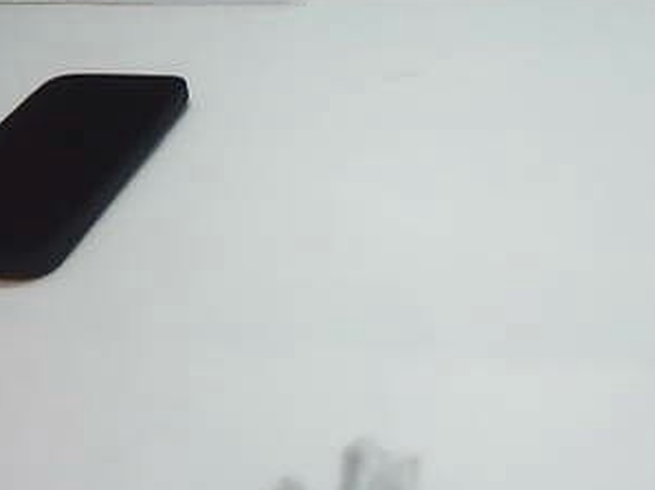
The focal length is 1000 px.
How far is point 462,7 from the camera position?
0.602 metres

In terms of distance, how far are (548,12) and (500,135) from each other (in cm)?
15.3

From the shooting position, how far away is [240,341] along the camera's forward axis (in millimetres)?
365

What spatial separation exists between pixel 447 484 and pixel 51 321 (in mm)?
170

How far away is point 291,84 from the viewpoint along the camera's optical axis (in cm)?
53.7

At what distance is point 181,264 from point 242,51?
0.210 metres

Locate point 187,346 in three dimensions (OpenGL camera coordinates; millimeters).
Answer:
(-49, -36, -367)

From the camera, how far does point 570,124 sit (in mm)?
467

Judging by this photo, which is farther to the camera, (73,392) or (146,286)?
(146,286)

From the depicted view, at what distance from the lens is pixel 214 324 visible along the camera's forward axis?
37.6 cm

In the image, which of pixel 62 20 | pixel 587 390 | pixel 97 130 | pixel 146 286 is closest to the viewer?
pixel 587 390

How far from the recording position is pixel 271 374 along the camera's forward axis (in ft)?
1.144

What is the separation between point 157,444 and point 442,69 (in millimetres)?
284

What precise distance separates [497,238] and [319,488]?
13.8cm

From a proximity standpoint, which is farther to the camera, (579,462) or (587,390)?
(587,390)

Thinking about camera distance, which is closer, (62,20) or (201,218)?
(201,218)

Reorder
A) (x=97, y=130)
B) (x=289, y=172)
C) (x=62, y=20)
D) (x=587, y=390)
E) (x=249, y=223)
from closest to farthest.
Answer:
(x=587, y=390)
(x=249, y=223)
(x=289, y=172)
(x=97, y=130)
(x=62, y=20)

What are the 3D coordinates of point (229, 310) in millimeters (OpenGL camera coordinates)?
(-36, -24, -381)

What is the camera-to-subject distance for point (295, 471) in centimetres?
31.1

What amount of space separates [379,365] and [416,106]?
193 millimetres

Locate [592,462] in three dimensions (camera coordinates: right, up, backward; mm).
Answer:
(79, -65, -298)

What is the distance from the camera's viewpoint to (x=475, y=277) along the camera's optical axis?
379mm

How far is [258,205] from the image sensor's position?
1.441ft
